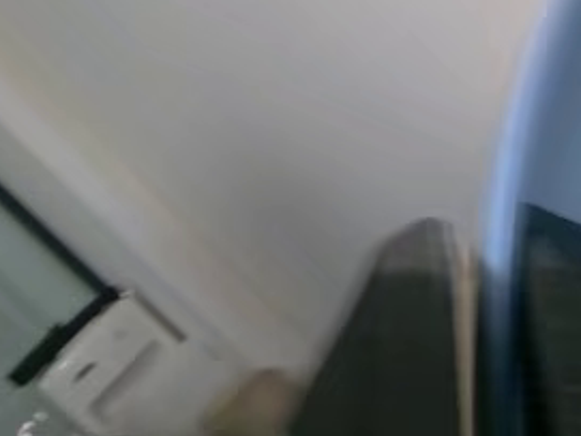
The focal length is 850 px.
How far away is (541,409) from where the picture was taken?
6.9 cm

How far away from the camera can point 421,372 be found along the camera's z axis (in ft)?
0.226

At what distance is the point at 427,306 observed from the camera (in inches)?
2.95

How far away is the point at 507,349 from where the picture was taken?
0.254 ft

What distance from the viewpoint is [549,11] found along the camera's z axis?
96mm

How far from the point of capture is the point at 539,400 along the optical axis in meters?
0.069

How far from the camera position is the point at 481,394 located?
0.248 feet
